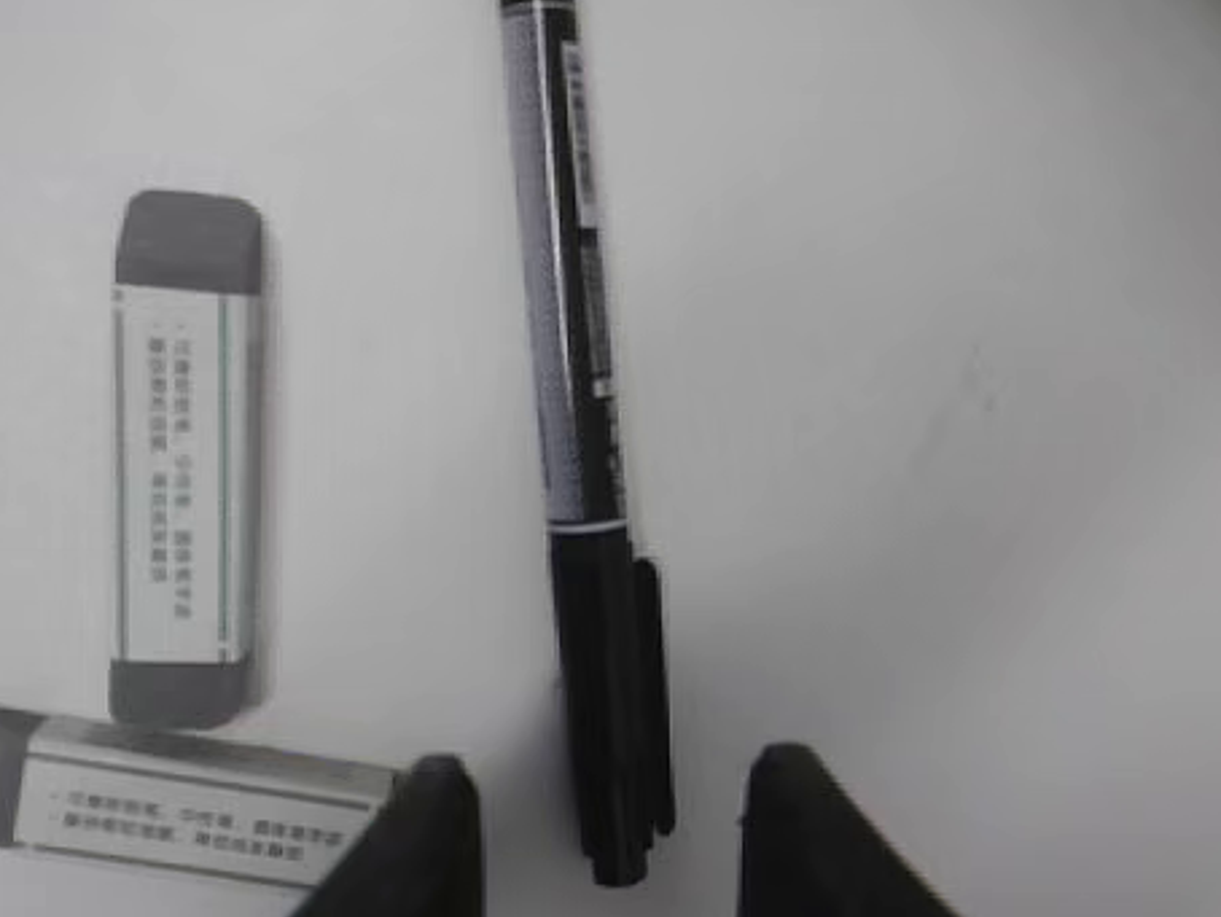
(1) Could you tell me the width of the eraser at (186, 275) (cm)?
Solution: 1.6
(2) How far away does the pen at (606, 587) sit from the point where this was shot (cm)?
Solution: 16.9
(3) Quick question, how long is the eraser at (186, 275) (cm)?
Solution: 6.5
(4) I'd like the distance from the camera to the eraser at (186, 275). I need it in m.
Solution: 0.156
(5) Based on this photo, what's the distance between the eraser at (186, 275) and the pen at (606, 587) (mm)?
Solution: 63
